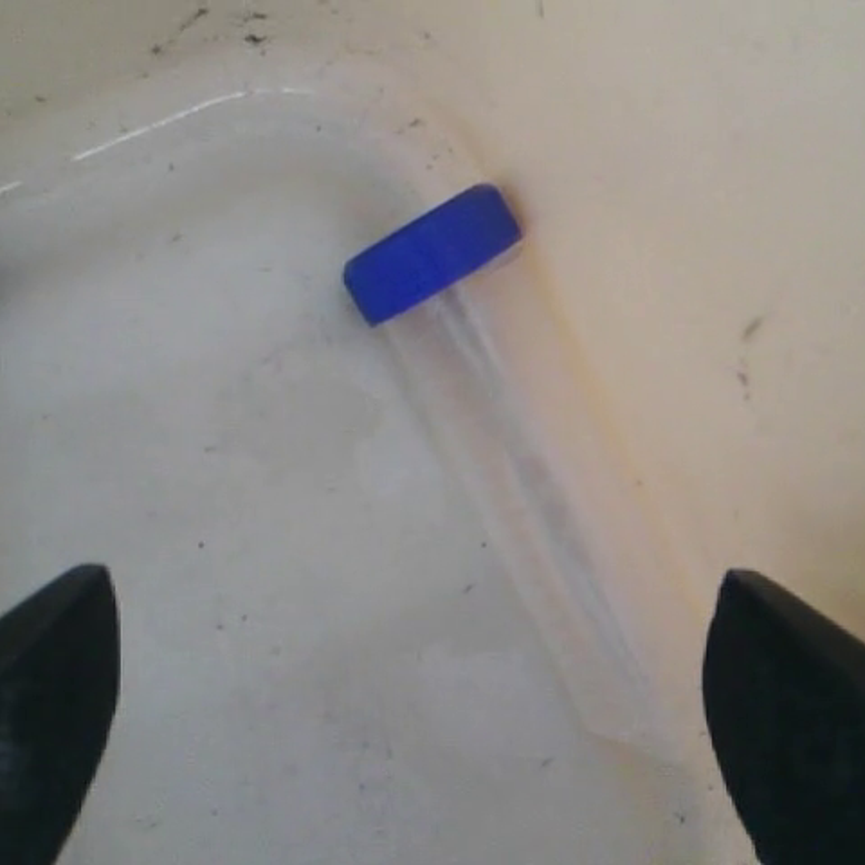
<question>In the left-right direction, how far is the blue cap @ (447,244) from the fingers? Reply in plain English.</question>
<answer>I need to move sideways to line up with the blue cap @ (447,244), and the move is 0.005 m to the right.</answer>
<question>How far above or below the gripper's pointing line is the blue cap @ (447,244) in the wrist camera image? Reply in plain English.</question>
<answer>In the end effector frame, the vertical misalignment between the approach axis and the blue cap @ (447,244) is 0.042 m up.</answer>
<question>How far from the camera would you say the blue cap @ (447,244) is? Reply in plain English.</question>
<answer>Measured from the camera, the blue cap @ (447,244) is 0.154 m away.</answer>
